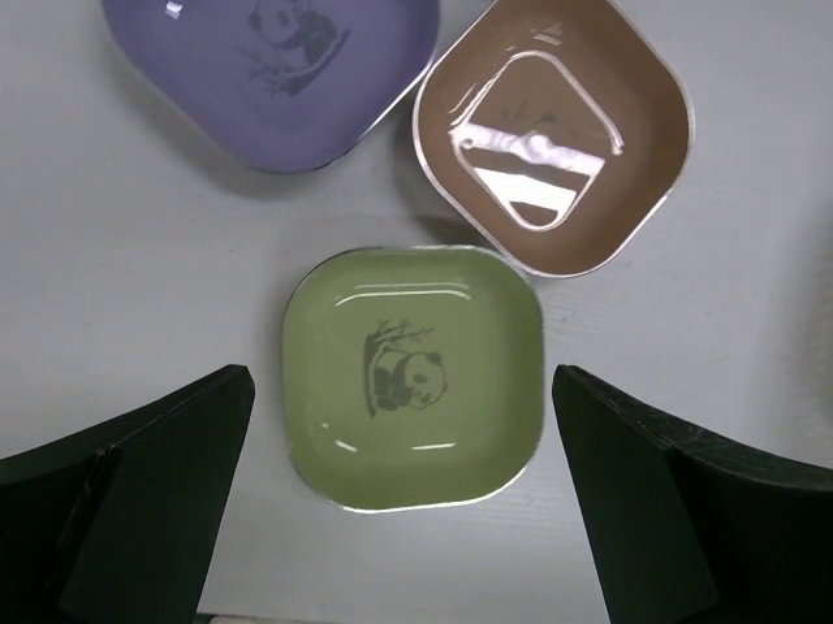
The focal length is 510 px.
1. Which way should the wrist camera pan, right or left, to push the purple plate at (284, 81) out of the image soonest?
right
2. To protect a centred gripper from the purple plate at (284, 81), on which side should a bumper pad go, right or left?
left
